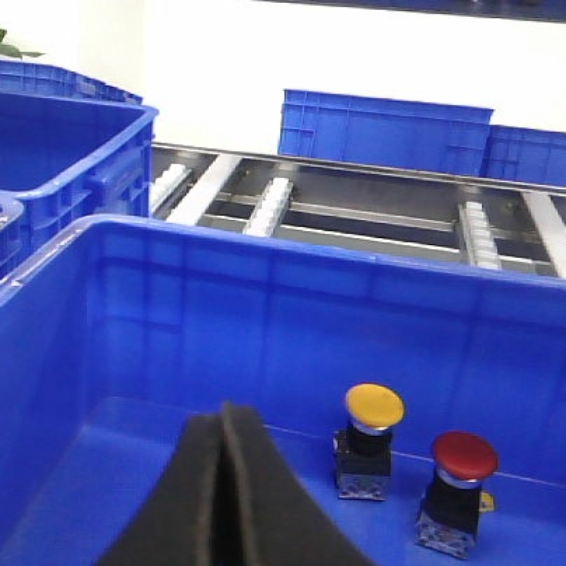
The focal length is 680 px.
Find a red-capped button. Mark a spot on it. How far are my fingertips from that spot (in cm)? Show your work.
Where the fingertips would meet: pixel (222, 461), depth ≈ 11.7 cm
Red-capped button: pixel (458, 492), depth ≈ 39.3 cm
Ahead = object depth - fingertip depth = 39.3 - 11.7 = 27.6 cm
Right of the fingertips ≈ 13.6 cm
Down from the fingertips ≈ 9.2 cm
Total distance = √(ahead² + right² + down²) = √(27.6² + 13.6² + 9.2²) = 32.1 cm
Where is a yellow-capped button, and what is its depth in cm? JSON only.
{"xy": [370, 439], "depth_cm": 42.8}
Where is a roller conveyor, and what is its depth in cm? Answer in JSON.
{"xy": [381, 212], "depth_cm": 98.0}
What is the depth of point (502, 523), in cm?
43.8
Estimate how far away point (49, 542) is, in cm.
41.5
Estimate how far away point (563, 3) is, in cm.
129.1
